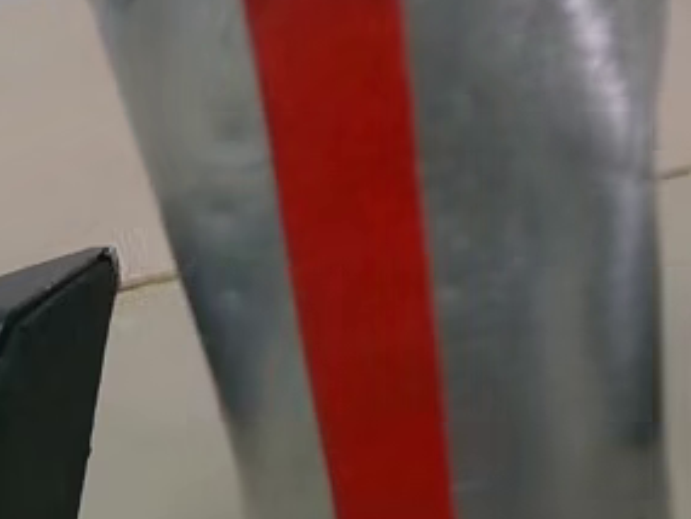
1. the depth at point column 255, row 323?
I'd estimate 8 cm.
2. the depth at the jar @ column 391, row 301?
I'd estimate 8 cm.
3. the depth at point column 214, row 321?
I'd estimate 9 cm.
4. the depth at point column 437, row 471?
I'd estimate 9 cm.
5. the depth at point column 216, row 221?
I'd estimate 8 cm.
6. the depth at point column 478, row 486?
I'd estimate 9 cm.
